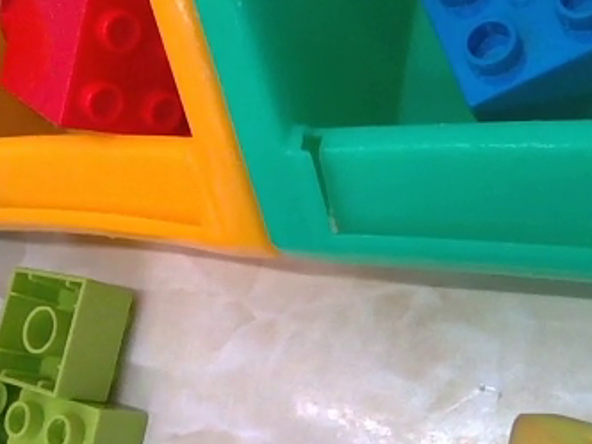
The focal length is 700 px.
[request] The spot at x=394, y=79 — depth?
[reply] 170 mm
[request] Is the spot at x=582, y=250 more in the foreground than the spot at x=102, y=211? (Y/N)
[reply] Y
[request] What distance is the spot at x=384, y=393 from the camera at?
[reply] 161 mm
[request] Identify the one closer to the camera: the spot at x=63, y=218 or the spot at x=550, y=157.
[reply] The spot at x=550, y=157
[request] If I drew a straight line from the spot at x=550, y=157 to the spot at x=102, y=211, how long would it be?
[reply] 107 mm
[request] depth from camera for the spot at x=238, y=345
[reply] 183 mm
